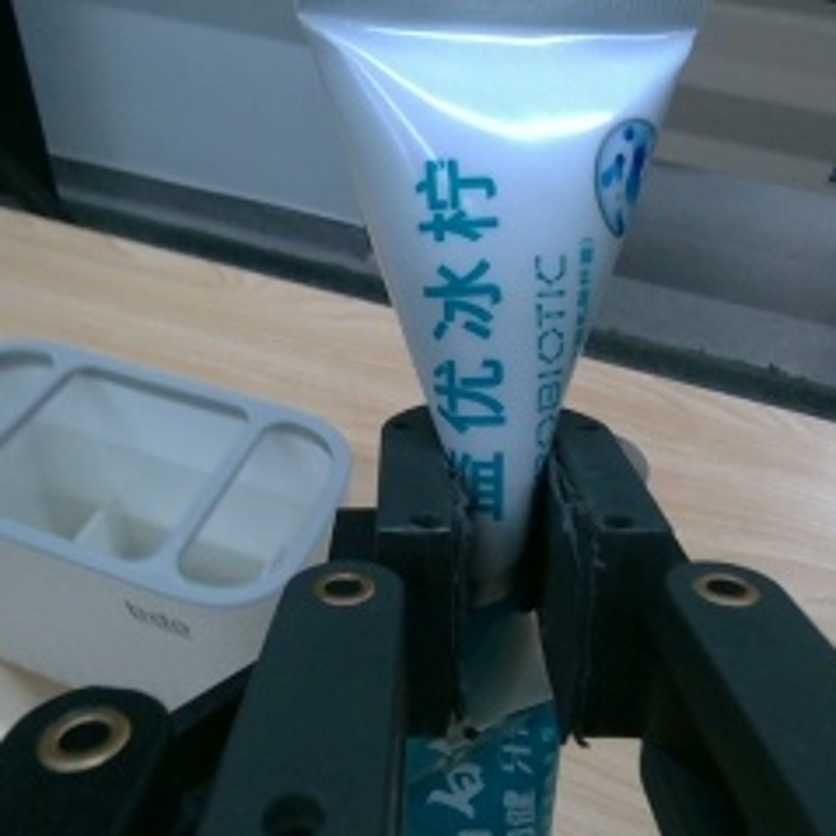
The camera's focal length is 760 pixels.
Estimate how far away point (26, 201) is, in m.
1.40
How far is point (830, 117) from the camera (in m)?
1.19
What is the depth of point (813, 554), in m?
0.37
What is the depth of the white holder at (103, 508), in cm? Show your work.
True size ~ 12.0 cm
Opposite edges: (45, 673), (130, 366)
Apparent size = sqrt((130 - 45)**2 + (673 - 366)**2) = 319 px
Distance = focal length * true size / apparent size = 760 * 12.0 / 319 = 28.6 cm
